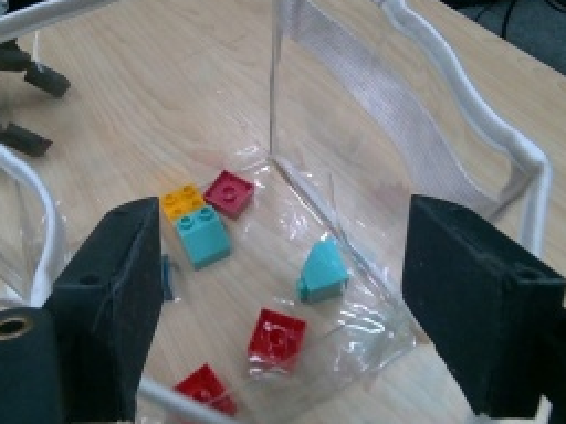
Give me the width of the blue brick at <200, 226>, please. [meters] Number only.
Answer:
0.031
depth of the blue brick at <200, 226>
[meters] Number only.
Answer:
0.355
